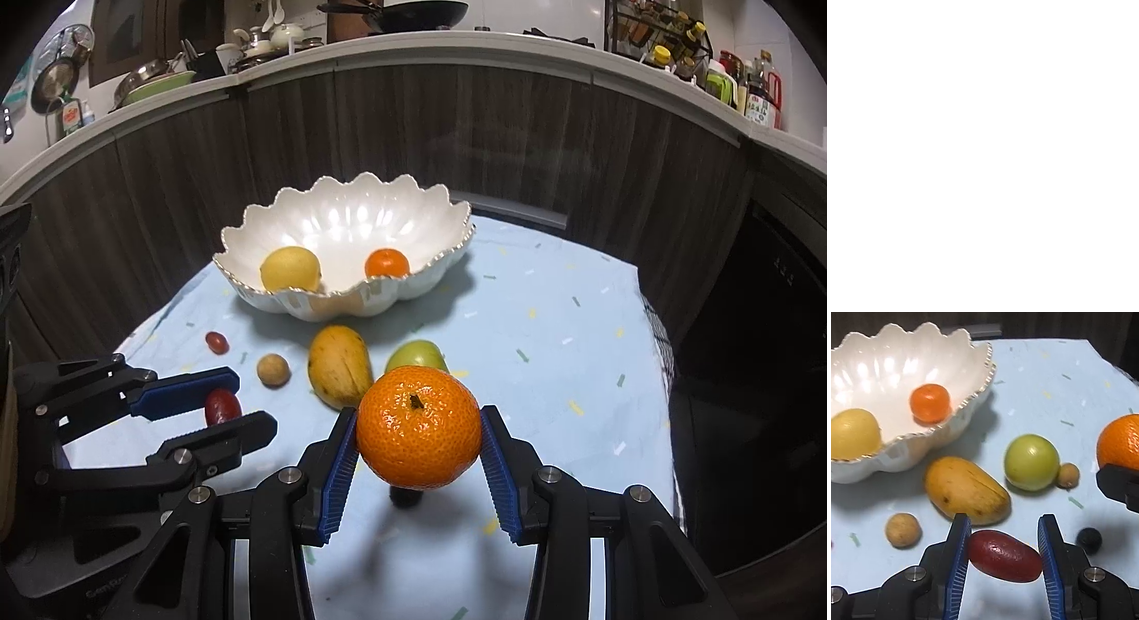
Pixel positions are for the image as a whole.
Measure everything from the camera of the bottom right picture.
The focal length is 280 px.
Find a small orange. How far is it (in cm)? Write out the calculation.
Position in the image: (929, 402)
Opposite edges: (911, 411), (950, 397)
Span in the image = sqrt((950 - 911)**2 + (411 - 397)**2) = 41 px
True span ~ 4.5 cm
Depth = focal length * true span / span in the image = 280 * 4.5 / 41 = 30.7 cm
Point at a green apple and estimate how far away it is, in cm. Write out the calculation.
Position in the image: (1031, 462)
Opposite edges: (1032, 433), (1032, 491)
Span in the image = 491 - 433 = 58 px
True span ~ 4.9 cm
Depth = focal length * true span / span in the image = 280 * 4.9 / 58 = 23.7 cm
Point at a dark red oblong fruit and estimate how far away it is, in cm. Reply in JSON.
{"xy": [1006, 556], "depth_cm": 10.2}
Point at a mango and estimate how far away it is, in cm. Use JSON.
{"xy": [966, 490], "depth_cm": 20.9}
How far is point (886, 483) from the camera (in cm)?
24.6
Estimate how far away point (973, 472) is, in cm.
22.1
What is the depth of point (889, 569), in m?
0.18
